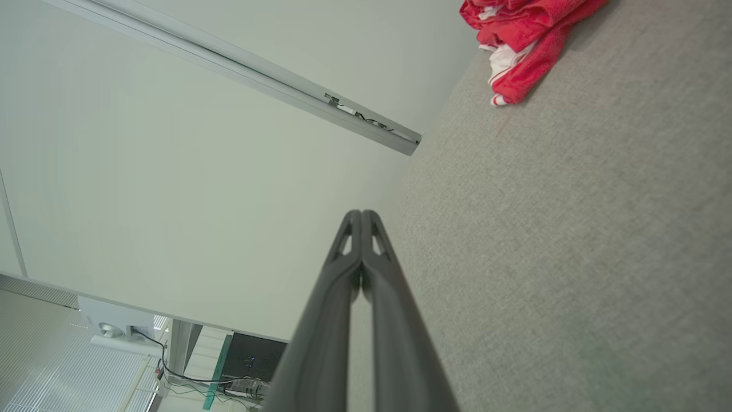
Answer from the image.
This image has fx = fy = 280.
The straight-line distance between the garment seen at <526, 34> and the surface at <386, 54> is 0.449 meters.
Between the surface at <644, 232> and the garment seen at <526, 34>, the one more in the foreground is the surface at <644, 232>.
The picture puts the surface at <516, 43> at a depth of 0.208 meters.
The surface at <203, 320> is at a depth of 1.092 meters.
The surface at <648, 130> is at a depth of 0.135 meters.
The distance between the lens and the surface at <491, 153> is 0.238 meters.
